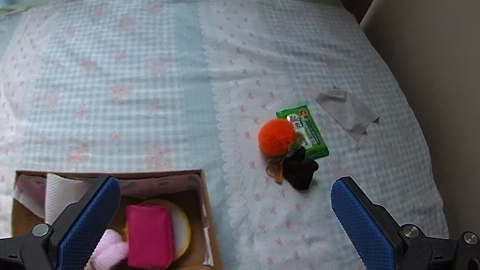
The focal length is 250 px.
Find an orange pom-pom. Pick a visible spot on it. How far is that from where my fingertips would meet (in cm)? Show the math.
Where the fingertips would meet: pixel (226, 172), depth ≈ 13.1 cm
Orange pom-pom: pixel (275, 135), depth ≈ 43.7 cm
Forward = object depth − fingertip depth = 43.7 − 13.1 = 30.6 cm
Right of the fingertips ≈ 8.6 cm
Down from the fingertips ≈ 1.4 cm
Distance = √(forward² + right² + down²) = √(30.6² + 8.6² + 1.4²) = 31.8 cm
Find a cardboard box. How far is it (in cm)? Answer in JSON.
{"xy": [198, 269], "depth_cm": 32.7}
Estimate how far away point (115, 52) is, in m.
0.556
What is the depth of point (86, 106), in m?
0.476
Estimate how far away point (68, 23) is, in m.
0.589
